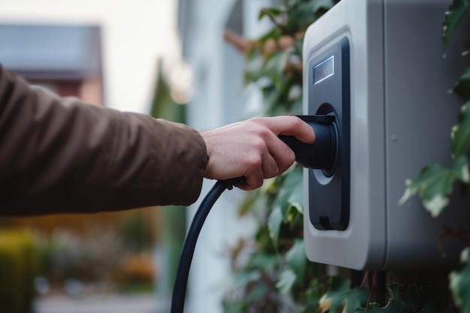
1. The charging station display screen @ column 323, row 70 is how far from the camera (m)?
1.231 meters.
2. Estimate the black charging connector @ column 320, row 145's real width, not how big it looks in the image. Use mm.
65 millimeters.
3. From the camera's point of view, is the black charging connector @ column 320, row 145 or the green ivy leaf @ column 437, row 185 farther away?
The black charging connector.
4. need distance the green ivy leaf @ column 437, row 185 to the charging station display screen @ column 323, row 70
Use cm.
28.7 centimeters.
